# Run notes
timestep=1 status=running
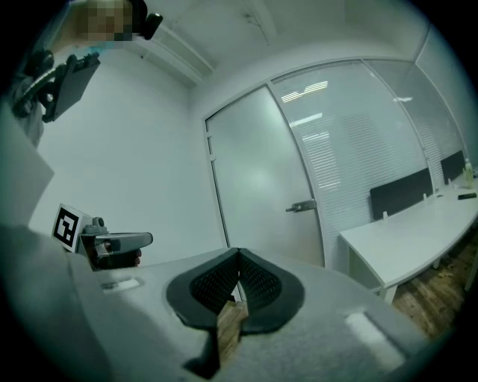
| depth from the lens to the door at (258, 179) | 38.3 in |
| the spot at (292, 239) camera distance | 32.2 in |
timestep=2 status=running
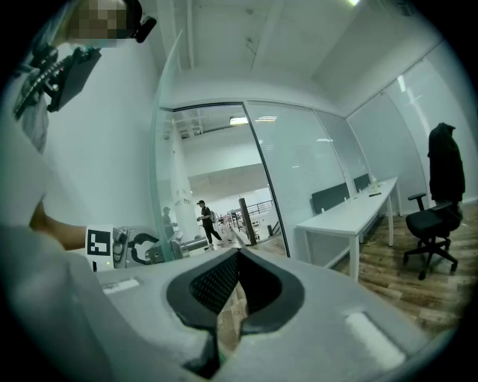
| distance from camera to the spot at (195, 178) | 117.4 in |
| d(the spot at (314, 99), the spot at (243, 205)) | 107.7 in |
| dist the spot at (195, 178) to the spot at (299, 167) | 103.2 in |
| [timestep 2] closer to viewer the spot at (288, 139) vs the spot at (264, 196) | the spot at (288, 139) |
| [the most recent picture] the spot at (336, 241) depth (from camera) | 41.2 in |
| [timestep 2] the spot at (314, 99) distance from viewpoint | 61.1 in |
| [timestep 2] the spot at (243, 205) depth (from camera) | 108.2 in |
